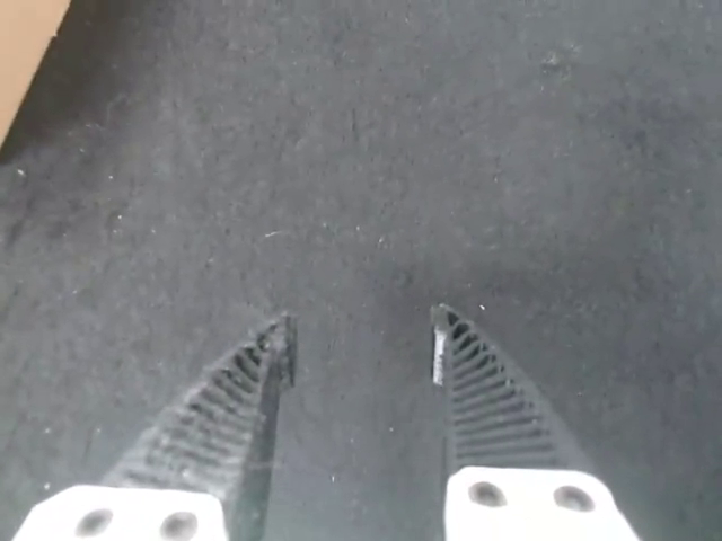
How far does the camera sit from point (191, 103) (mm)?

175 mm

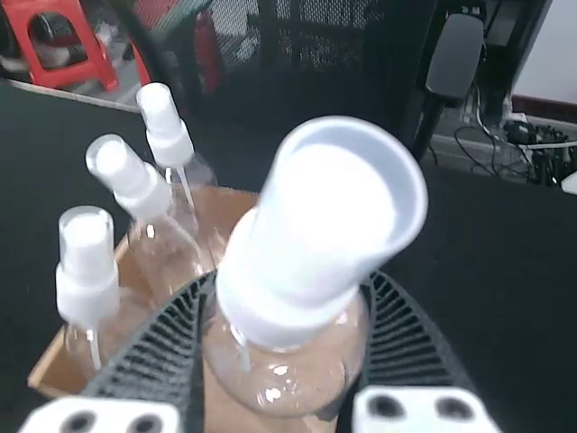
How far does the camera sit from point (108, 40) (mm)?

1674 mm

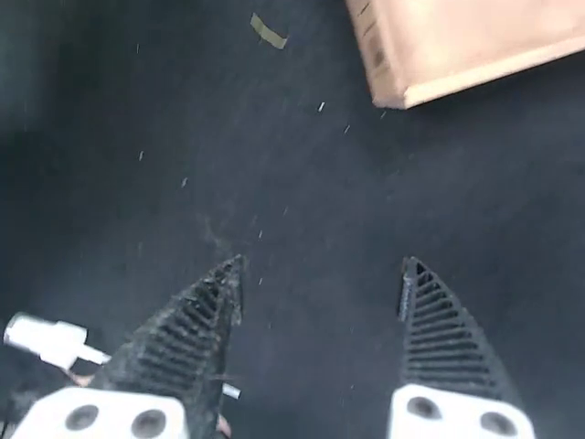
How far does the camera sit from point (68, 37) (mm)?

224 mm

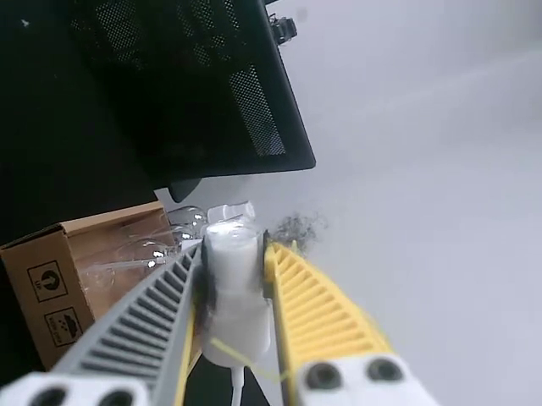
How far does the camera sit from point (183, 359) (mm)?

92 mm

